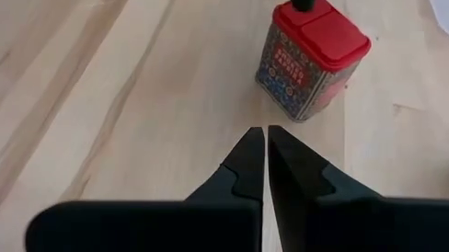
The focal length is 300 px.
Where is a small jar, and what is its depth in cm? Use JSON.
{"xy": [317, 46], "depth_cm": 19.5}
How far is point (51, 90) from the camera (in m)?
0.248
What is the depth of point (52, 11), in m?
0.297
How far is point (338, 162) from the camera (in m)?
0.240
